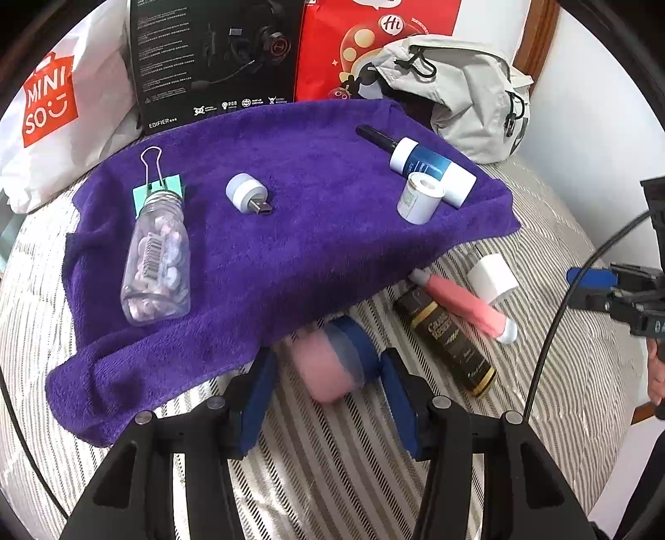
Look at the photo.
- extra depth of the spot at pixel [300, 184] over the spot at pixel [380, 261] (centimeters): 7
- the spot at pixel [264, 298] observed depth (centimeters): 10
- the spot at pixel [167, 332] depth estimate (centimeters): 9
